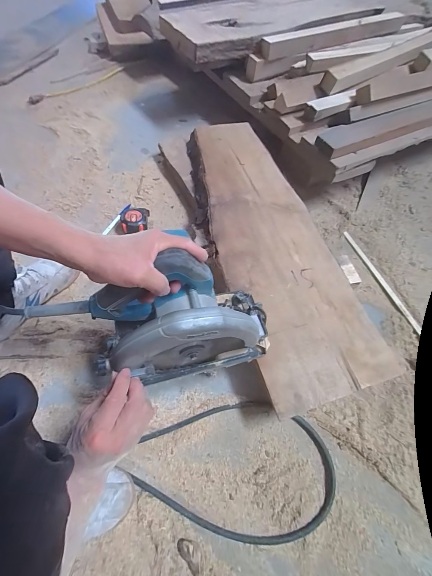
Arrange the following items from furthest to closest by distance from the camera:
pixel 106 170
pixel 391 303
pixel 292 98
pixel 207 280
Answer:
1. pixel 106 170
2. pixel 292 98
3. pixel 391 303
4. pixel 207 280

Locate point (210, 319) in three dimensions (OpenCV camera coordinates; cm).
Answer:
(-0.6, 3.7, 31.8)

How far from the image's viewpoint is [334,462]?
17.73 inches

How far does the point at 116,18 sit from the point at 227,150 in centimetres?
90.3

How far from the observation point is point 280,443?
46.4cm

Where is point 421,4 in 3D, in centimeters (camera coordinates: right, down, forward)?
(91.7, -126.2, 118.9)

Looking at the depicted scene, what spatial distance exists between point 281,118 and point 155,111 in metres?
0.52

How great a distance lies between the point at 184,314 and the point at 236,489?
1.052 ft

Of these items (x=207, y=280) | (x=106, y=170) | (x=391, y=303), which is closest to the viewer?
(x=207, y=280)

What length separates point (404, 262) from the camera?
2.189ft

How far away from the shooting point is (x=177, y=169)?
744mm

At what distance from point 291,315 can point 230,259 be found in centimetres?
16.7

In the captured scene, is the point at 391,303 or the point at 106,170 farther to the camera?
the point at 106,170

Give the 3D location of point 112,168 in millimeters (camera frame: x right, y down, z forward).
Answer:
(-309, -355, 796)

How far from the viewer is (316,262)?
562 mm

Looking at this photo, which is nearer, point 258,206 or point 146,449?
point 146,449

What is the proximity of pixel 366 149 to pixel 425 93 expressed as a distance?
333mm

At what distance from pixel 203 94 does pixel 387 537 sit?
1.31 meters

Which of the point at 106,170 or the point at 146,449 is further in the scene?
the point at 106,170

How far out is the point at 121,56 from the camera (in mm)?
1151

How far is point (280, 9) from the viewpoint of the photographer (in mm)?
872

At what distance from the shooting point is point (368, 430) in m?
0.47

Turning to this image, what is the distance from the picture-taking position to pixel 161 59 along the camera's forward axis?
3.610 ft
